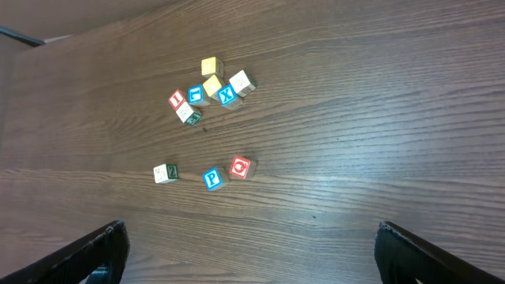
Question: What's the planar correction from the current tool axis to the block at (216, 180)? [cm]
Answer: Go 5.8 cm to the left and 16.4 cm down.

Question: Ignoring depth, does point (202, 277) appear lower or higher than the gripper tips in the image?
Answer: Point (202, 277) is lower in the image.

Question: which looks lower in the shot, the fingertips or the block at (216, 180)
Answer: In the shot, the fingertips appear lower than the block at (216, 180).

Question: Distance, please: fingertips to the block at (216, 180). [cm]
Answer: About 33.5 cm.

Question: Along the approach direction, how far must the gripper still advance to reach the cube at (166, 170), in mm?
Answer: The cube at (166, 170): 333 mm.

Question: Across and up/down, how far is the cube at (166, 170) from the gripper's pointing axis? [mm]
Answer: Aligning the claw with the cube at (166, 170) in the gripper frame takes 158 mm to the left and 175 mm down.

